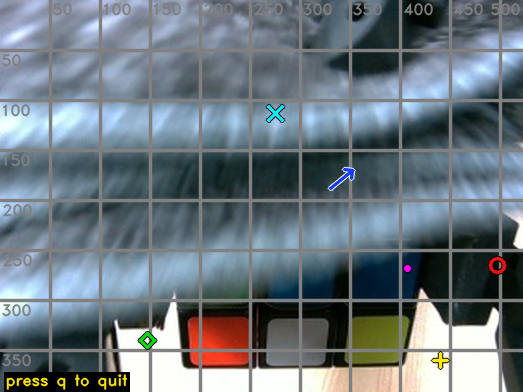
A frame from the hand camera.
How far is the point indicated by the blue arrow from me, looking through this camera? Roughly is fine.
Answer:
6 cm.
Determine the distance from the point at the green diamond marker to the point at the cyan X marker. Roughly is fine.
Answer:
19 cm.
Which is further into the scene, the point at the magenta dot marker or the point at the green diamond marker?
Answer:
The point at the green diamond marker.
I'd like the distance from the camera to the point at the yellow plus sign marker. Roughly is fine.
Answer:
16 cm.
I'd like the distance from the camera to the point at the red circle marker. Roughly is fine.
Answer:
7 cm.
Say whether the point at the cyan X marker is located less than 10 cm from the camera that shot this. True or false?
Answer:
True.
